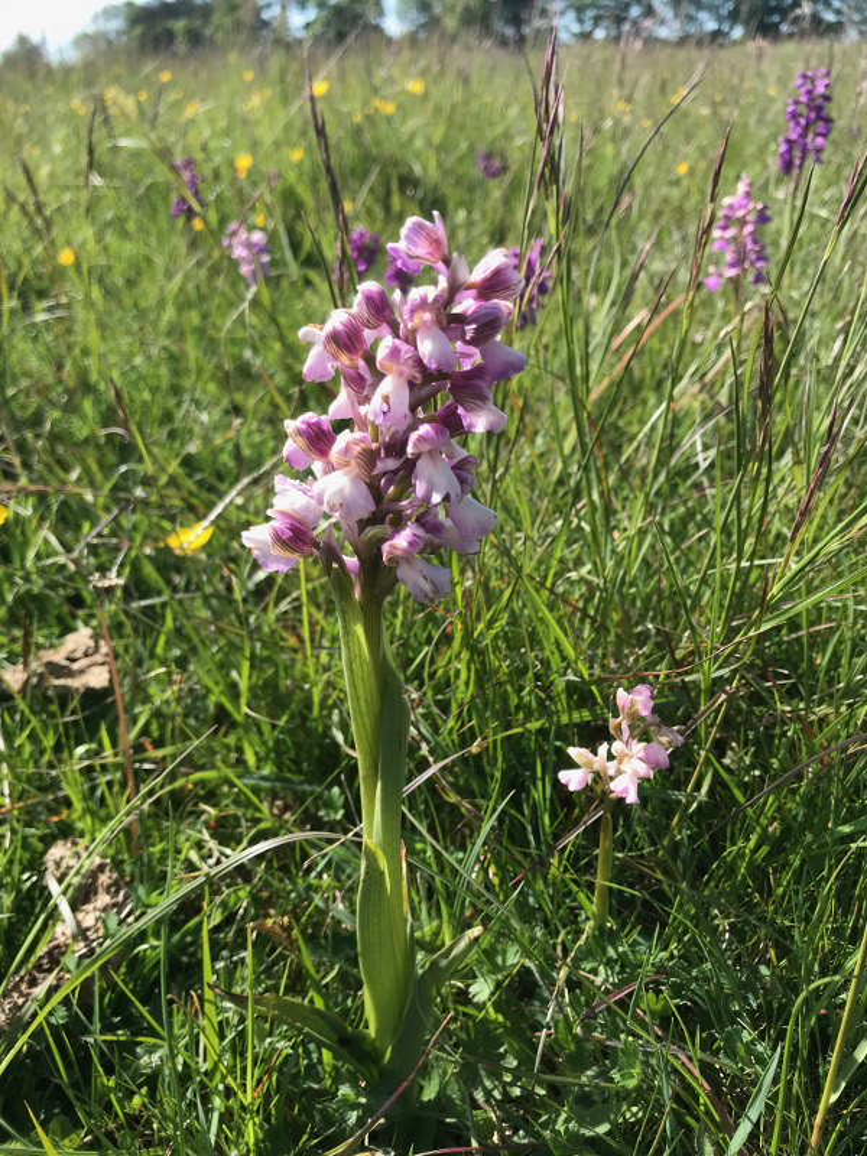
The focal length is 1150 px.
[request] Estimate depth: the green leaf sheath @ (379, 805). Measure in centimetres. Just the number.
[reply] 22.0
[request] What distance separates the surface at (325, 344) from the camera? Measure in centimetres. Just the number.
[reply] 21.0
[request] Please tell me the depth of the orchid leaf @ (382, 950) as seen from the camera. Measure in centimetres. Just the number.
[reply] 22.6
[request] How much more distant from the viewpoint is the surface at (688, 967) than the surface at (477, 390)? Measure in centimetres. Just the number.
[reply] 4.9
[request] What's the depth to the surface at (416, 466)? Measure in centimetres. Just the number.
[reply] 20.5
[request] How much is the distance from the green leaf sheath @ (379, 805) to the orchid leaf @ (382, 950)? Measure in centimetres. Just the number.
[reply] 3.1
